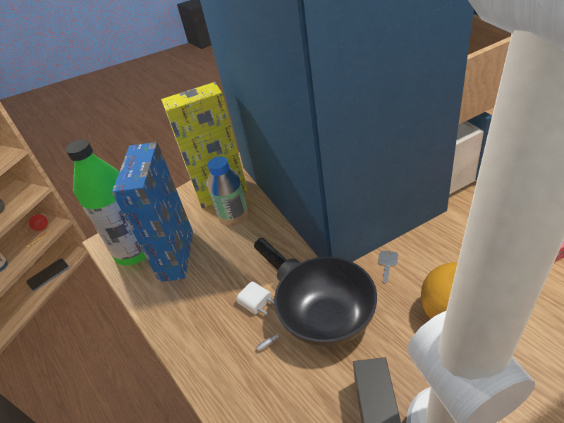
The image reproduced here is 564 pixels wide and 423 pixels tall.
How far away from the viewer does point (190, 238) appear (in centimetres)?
73.2

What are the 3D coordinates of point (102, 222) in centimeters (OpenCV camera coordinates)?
(-25.1, 1.5, 65.4)

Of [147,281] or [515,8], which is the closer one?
[515,8]

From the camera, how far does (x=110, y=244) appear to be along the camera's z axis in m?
0.688

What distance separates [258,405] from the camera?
531 millimetres

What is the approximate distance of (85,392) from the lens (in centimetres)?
141.3

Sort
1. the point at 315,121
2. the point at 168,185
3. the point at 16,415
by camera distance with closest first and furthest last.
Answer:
the point at 315,121 < the point at 168,185 < the point at 16,415

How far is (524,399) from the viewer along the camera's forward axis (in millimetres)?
363

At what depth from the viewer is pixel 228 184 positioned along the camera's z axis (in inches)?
27.42

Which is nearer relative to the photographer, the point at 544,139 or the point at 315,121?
the point at 544,139

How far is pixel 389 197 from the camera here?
61.5 cm

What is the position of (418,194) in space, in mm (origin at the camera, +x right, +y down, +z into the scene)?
(187, -24, 643)

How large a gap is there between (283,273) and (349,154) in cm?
18.7

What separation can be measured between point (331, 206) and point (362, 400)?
0.221m

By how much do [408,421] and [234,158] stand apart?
458 mm

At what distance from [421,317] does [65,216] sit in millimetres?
1505

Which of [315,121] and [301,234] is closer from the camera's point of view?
[315,121]

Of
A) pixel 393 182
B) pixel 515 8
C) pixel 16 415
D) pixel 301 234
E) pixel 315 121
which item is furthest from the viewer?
pixel 16 415

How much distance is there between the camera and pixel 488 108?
0.639 metres

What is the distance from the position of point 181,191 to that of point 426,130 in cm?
44.3

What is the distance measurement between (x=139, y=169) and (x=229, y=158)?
0.617 feet

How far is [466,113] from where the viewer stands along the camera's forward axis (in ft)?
2.039

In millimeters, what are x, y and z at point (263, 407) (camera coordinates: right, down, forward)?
(-21, 221, 527)
